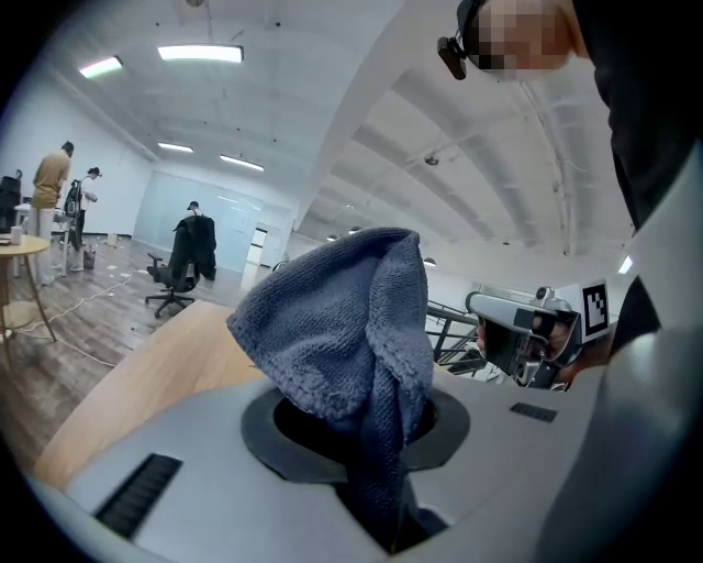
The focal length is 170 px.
depth reading for the spot at pixel x=333, y=145:
1.25 m.
straight-line distance the spot at pixel x=282, y=138 to the spot at pixel x=411, y=168:
2.79 m.
camera distance difference the spot at pixel x=282, y=138 vs the spot at pixel x=402, y=133:
0.69 m.
nearer of the spot at pixel x=411, y=168 and the spot at pixel x=492, y=180:
The spot at pixel x=492, y=180.
distance from camera to the spot at pixel x=493, y=360:
0.17 m.
